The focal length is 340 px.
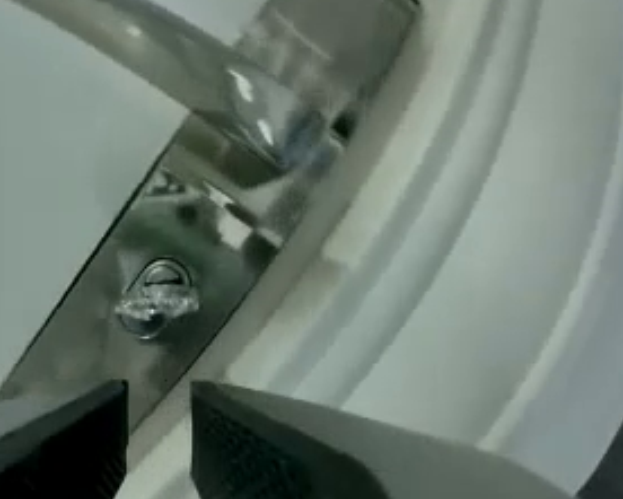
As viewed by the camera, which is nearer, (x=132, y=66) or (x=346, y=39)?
(x=132, y=66)

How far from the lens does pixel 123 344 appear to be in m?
0.131

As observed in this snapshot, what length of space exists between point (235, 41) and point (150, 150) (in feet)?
0.221

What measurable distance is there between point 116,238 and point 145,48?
83mm

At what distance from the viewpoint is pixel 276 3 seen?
0.146 metres

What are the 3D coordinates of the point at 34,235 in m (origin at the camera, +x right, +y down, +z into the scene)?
(-0.123, -0.004, 0.119)

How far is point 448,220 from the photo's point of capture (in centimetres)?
14.9

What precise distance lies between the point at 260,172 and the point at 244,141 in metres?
0.046

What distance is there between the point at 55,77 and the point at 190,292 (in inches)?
4.81

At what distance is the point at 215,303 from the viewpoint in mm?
142

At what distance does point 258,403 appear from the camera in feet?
0.322

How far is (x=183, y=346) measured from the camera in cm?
14.0

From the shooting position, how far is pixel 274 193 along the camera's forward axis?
144mm

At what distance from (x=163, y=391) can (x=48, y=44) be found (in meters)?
0.180

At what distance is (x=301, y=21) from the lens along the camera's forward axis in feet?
0.488

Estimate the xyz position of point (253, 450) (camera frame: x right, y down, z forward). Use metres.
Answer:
(-0.011, 0.049, 0.080)

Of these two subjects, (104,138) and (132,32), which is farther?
(104,138)

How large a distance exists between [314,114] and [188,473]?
0.478 feet

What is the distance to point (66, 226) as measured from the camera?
4.91 inches

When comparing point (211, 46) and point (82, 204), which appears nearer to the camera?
point (211, 46)

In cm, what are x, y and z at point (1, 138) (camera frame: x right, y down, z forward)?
(-14.0, -5.3, 10.8)
